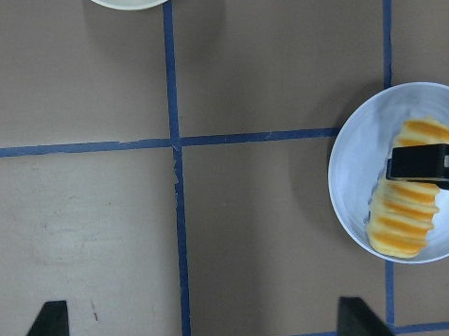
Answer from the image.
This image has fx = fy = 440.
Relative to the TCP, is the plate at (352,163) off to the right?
yes
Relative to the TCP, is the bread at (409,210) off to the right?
yes
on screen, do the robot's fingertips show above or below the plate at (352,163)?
In the photo, the robot's fingertips are below the plate at (352,163).
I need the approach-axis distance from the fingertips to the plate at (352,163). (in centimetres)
The forward distance from the fingertips along the tool axis to the plate at (352,163) is 33.5 cm.
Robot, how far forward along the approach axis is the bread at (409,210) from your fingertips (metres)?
To be level with the bread at (409,210), the gripper must still advance 0.293 m.
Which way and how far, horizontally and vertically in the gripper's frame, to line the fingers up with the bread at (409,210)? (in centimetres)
In the end effector's frame, pointing the fingers straight at the bread at (409,210) calls for a shift of 24.2 cm to the right and 3.7 cm down.
